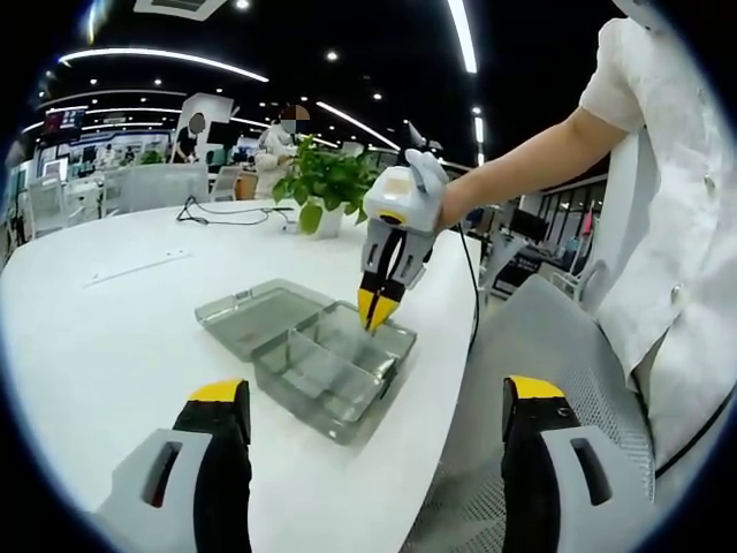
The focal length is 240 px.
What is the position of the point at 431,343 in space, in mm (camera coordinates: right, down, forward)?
(88, 104, 354)

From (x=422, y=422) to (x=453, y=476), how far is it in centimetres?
7.0

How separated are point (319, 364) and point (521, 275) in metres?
2.860

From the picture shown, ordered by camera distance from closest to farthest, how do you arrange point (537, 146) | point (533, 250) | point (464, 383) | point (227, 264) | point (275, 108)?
point (537, 146), point (464, 383), point (227, 264), point (533, 250), point (275, 108)

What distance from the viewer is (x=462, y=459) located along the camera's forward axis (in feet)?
0.587

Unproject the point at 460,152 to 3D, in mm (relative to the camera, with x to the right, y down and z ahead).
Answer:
(1966, -2805, 4786)

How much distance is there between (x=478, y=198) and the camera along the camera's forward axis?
0.274 m

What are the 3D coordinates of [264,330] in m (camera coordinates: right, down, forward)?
(-0.125, 0.062, 0.252)

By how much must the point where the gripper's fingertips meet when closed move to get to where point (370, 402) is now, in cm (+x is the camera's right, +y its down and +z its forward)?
(-0.6, 4.4, 6.2)

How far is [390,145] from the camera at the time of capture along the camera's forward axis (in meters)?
5.114

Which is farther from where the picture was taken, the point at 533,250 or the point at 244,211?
the point at 533,250

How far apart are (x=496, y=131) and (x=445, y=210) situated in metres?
4.734

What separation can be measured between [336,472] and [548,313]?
302 millimetres

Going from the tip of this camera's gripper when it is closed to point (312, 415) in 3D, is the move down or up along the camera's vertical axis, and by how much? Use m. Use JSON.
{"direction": "down", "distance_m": 0.060}

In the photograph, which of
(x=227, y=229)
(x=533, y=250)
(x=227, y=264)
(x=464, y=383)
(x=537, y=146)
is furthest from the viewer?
(x=533, y=250)

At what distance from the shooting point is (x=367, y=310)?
10.80 inches

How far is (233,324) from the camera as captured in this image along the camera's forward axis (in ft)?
0.799

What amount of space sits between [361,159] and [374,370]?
0.613m

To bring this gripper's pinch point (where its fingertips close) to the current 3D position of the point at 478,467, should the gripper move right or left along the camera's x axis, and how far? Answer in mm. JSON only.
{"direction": "right", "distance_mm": 96}

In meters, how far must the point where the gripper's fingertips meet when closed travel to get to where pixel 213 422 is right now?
0.082

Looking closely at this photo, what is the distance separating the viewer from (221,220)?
0.697 metres

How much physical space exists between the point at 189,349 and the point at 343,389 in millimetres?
185

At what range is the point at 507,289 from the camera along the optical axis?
2596 mm

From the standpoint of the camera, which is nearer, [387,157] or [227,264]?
[227,264]

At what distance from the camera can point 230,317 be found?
0.836ft

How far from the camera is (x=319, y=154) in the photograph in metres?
0.663

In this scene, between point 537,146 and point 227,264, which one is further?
point 227,264
